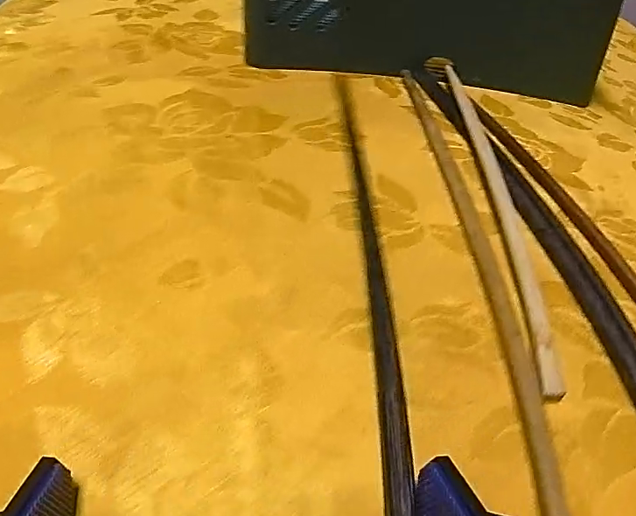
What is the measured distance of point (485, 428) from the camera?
133mm

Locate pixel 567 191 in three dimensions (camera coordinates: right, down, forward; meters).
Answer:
(0.111, -0.032, 0.221)

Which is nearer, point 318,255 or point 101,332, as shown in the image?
point 101,332

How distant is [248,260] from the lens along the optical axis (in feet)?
0.551

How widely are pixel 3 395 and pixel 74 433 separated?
2.5 centimetres

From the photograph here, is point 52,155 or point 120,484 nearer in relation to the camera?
point 120,484

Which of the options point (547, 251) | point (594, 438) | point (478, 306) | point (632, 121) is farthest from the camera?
point (632, 121)

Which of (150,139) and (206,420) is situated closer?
(206,420)

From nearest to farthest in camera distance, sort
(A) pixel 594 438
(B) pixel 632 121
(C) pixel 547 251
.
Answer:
(A) pixel 594 438 → (C) pixel 547 251 → (B) pixel 632 121

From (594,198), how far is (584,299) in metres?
0.074

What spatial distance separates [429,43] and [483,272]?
151mm

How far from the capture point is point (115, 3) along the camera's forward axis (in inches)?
13.86

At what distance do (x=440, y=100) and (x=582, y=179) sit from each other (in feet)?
0.258

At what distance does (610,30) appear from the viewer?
0.257m

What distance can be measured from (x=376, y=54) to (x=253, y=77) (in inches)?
2.60

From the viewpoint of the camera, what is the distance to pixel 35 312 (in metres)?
0.144

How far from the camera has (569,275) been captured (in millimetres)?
176

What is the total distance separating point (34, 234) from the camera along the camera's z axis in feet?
0.551

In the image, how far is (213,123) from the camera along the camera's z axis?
0.743ft

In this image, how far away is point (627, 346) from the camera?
5.99 inches

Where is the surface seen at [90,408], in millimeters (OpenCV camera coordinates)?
(-57, 38, 124)

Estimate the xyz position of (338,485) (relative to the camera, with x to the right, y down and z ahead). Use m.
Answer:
(0.006, 0.053, 0.118)

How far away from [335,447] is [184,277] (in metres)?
0.069
